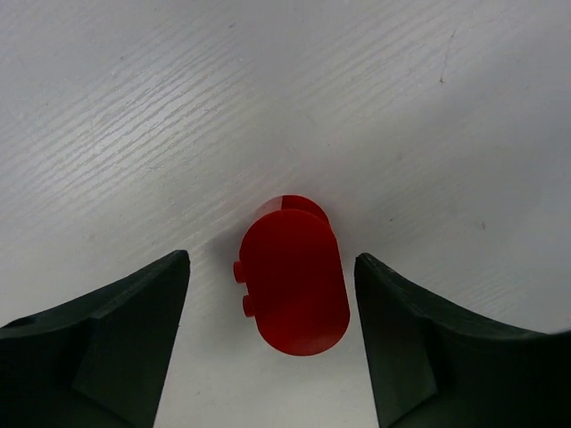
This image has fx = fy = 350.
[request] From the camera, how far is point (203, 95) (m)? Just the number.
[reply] 0.148
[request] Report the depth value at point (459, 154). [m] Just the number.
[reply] 0.153
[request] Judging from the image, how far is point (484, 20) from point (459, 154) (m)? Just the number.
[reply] 0.054
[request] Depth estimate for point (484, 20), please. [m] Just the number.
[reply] 0.139
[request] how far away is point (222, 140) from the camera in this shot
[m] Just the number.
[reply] 0.153
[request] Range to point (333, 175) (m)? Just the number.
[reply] 0.156
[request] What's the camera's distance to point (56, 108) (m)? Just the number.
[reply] 0.150
